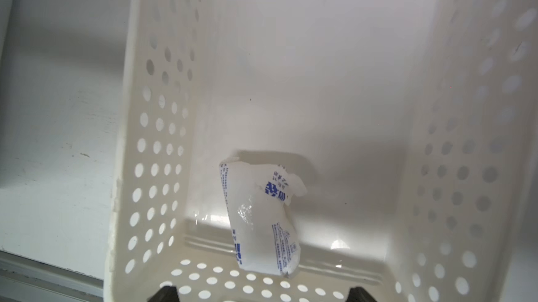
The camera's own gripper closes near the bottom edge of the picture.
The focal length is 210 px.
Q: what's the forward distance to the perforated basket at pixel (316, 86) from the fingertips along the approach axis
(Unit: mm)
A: 132 mm forward.
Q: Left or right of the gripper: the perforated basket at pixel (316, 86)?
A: Should be right.
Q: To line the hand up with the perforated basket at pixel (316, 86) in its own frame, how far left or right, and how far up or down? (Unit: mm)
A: It's 49 mm right and 76 mm up.
